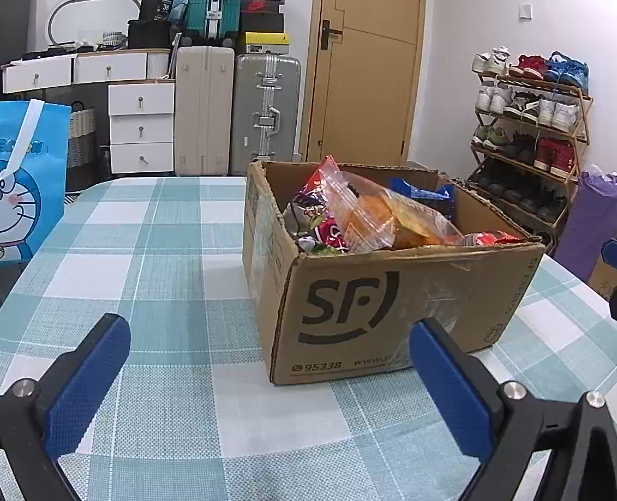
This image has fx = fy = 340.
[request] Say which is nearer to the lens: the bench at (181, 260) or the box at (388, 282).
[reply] The box is in front.
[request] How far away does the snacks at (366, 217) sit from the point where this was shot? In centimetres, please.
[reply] Roughly 16.3 centimetres from the viewpoint.
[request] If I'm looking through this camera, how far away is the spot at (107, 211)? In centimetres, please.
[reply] I'd estimate 39.0 centimetres.
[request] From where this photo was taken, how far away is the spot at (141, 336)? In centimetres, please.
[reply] About 22.2 centimetres.
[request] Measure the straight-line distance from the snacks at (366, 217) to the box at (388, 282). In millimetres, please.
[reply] My estimate is 39 millimetres.
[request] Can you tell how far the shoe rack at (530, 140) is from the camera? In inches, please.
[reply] 55.8 inches or so.
